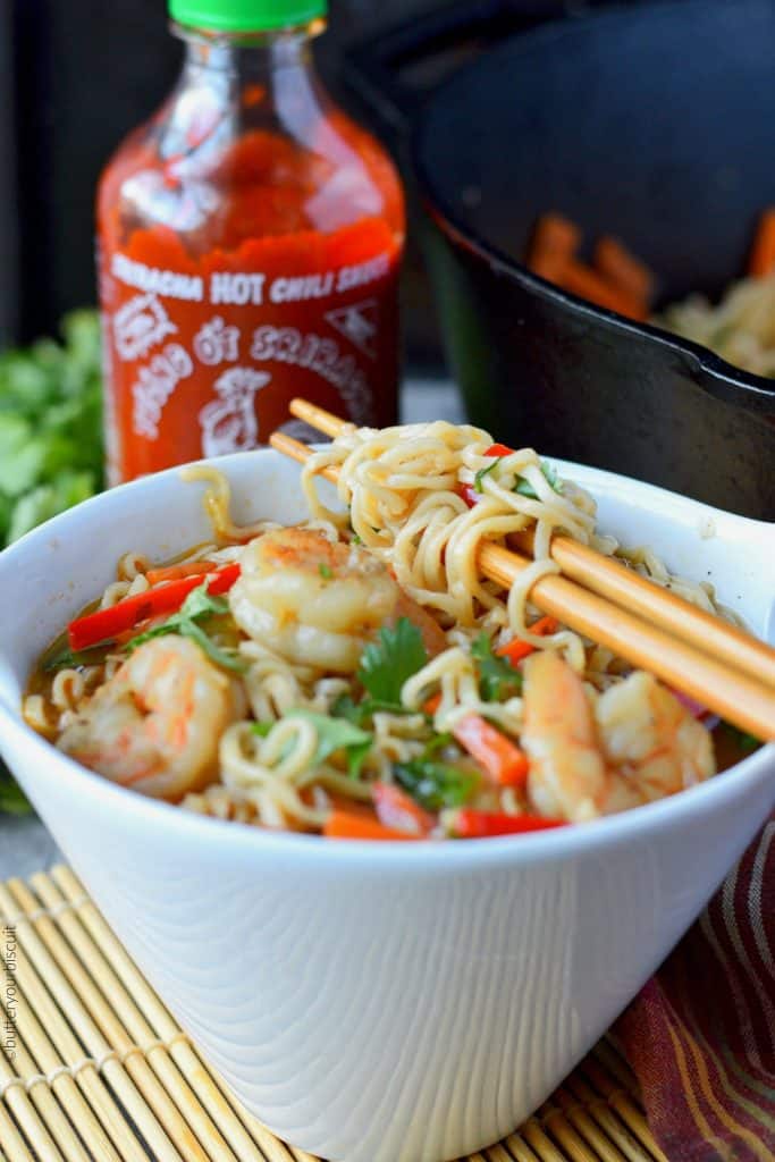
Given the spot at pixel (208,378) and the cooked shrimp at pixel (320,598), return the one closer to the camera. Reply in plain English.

The cooked shrimp at pixel (320,598) is closer.

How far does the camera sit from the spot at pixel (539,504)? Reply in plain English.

Roughly 47.5cm from the viewpoint.

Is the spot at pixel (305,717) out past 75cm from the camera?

no

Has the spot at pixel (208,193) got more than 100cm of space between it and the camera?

no

